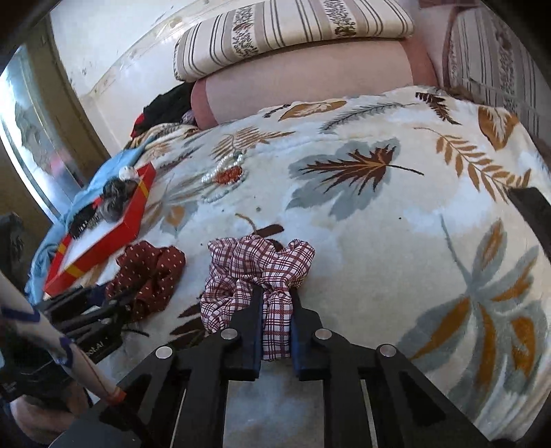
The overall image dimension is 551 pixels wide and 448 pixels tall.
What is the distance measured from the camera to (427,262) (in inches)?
4.27

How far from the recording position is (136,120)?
80.5cm

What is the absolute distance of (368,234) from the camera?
14.0 centimetres

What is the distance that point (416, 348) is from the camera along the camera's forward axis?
3.18 inches

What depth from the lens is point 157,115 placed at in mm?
693

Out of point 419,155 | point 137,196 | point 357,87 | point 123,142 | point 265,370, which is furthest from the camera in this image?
point 123,142

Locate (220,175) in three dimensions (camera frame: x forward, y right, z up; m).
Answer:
(0.279, -0.071, 0.087)

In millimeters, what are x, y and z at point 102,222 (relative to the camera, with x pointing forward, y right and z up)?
(320, -337, 32)

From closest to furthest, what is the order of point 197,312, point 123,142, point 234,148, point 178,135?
point 197,312, point 234,148, point 178,135, point 123,142

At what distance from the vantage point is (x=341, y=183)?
7.53 inches

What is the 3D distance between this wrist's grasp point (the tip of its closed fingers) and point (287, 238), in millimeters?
50

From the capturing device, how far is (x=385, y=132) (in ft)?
0.774

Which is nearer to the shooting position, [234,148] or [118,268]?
[118,268]

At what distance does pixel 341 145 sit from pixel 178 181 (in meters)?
0.253

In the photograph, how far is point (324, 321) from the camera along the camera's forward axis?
11.0 centimetres

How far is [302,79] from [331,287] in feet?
1.886

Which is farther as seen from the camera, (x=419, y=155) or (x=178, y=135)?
(x=178, y=135)

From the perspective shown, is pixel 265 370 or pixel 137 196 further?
pixel 137 196

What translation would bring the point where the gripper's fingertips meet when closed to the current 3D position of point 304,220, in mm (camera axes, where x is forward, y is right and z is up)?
(42, 26, 51)

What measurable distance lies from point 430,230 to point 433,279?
0.042 m

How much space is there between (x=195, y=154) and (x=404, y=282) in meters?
0.409

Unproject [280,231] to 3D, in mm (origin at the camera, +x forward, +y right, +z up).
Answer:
(171, 7, 5)

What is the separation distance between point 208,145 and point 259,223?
0.309 metres

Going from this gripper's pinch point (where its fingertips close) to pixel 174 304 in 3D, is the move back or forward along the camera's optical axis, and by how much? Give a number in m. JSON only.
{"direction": "forward", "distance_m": 0.019}

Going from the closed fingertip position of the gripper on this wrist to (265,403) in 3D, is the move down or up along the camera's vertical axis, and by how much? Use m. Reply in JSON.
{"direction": "down", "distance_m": 0.052}

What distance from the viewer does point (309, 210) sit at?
17.8cm

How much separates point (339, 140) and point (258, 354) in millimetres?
271
